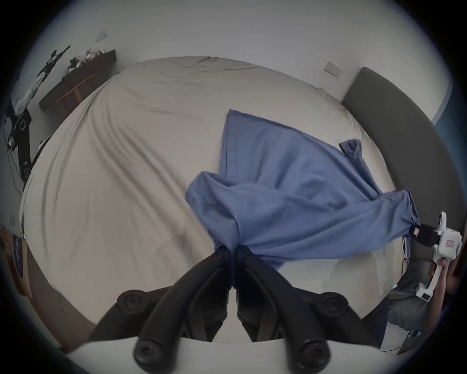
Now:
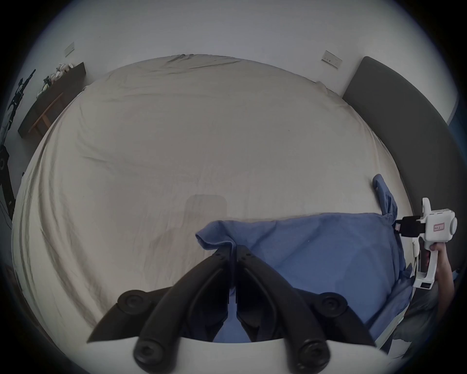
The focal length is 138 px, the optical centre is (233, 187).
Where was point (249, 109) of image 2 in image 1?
[264, 101]
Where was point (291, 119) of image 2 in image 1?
[290, 110]
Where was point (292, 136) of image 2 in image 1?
[289, 118]
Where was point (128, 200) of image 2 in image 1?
[198, 129]
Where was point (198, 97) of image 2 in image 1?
[231, 90]
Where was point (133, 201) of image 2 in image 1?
[202, 130]
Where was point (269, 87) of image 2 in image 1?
[277, 89]
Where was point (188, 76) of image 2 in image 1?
[220, 75]
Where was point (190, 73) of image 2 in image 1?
[221, 73]
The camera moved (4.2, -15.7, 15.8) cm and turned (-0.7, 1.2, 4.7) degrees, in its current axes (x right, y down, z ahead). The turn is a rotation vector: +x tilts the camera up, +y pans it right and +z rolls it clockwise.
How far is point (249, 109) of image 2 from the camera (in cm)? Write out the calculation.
Match in image 1: (264, 101)
Lens distortion: too large to triangulate
Depth ≈ 30.2 cm
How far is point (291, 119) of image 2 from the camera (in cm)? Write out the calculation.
Match in image 1: (290, 110)
Lens distortion: too large to triangulate
Depth ≈ 31.4 cm
